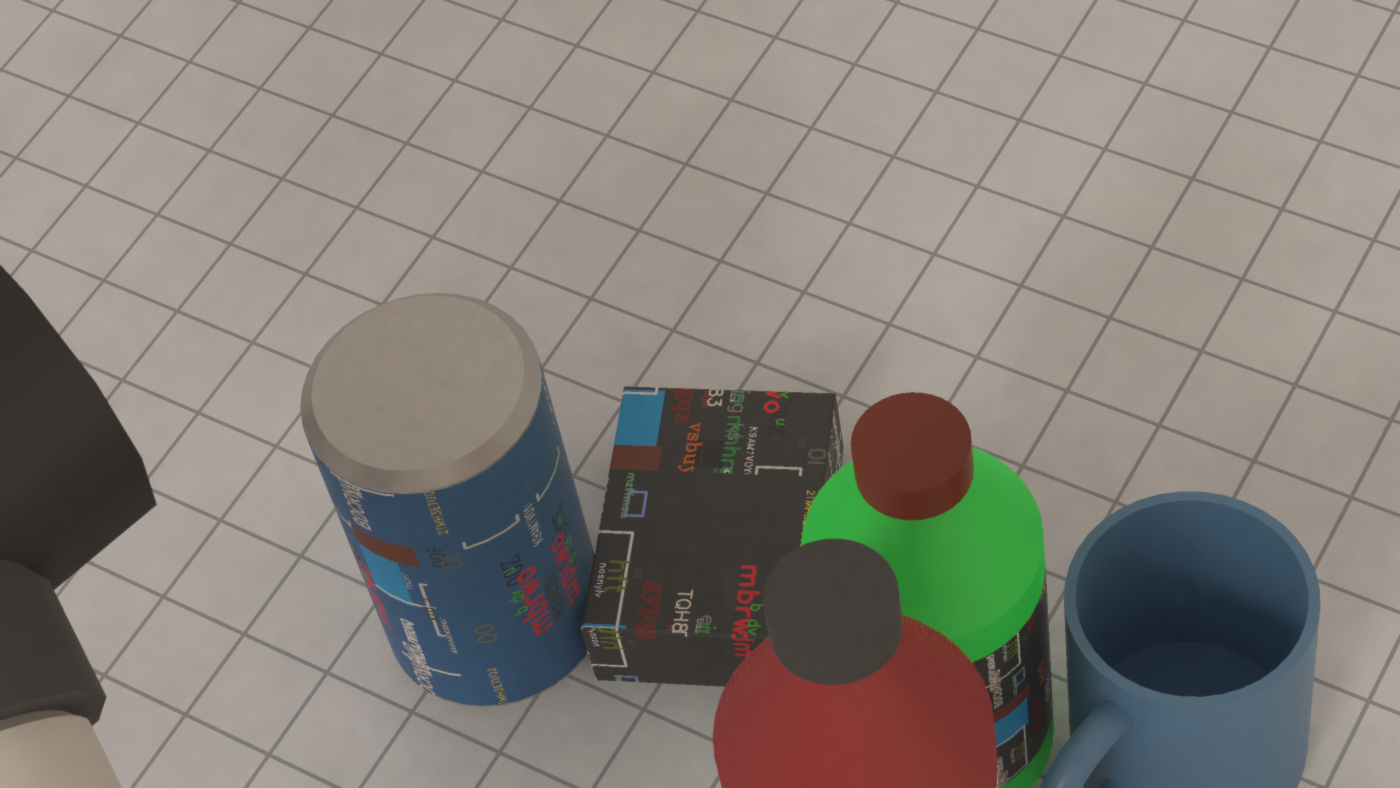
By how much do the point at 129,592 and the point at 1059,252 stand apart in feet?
1.024

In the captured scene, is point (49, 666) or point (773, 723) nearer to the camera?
point (49, 666)

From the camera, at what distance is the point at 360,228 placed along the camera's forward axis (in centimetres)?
98.3

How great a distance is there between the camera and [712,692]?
862 millimetres

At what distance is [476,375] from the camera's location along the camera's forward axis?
2.581 feet

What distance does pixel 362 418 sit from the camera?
78.3 centimetres

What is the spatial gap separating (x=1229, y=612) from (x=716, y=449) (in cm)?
15.8

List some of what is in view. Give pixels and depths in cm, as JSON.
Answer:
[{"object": "can", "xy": [454, 494], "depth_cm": 77.6}]

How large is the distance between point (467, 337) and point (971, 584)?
6.11 inches

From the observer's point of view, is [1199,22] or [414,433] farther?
[1199,22]

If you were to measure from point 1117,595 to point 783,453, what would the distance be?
11.3 centimetres

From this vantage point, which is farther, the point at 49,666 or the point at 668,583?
the point at 668,583

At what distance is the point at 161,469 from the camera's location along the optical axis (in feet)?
3.066

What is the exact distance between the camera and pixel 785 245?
95.6 cm

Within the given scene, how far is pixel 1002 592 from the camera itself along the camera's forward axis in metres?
0.746

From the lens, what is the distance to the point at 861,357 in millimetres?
926

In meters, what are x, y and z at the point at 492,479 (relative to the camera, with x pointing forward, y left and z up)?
(0.779, 0.055, -0.023)

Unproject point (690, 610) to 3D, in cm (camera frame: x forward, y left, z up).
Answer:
(84.4, 0.3, -6.2)
